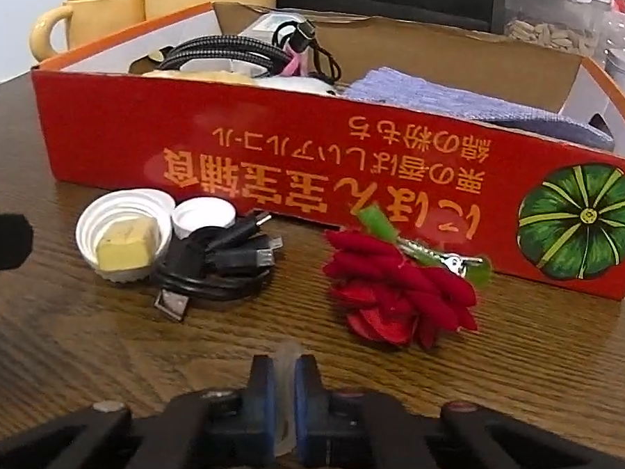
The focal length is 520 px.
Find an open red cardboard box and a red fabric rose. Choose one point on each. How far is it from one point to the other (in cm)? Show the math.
Open red cardboard box: at (351, 177), depth ≈ 22.3 cm
Red fabric rose: at (396, 291), depth ≈ 16.6 cm
Gap in the image plane ≈ 4.6 cm
Depth gap = 22.3 - 16.6 = 5.7 cm
Straight-line distance = √(gap in the image plane² + depth gap²) = √(4.6² + 5.7²) = 7.3 cm
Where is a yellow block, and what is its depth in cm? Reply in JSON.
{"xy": [125, 243], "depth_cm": 19.4}
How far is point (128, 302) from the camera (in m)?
0.20
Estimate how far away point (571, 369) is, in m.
0.18
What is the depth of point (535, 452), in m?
0.07
